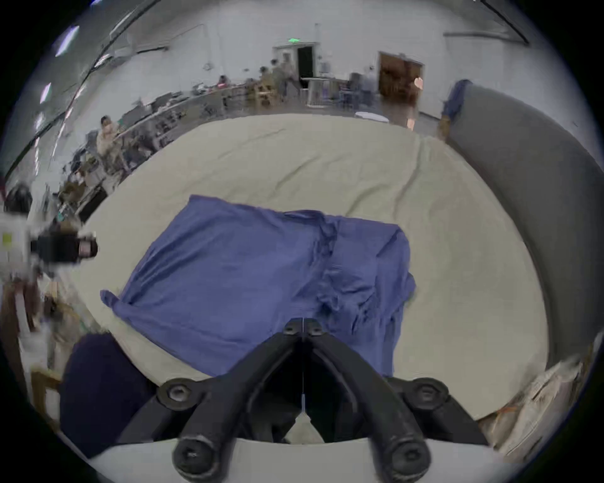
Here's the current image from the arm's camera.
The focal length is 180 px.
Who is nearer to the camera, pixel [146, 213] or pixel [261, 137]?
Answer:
Pixel [146, 213]
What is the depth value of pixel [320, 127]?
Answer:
797 mm
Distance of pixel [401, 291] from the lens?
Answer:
253 mm
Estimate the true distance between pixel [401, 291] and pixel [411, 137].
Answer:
958 mm
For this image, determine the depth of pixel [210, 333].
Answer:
229 mm
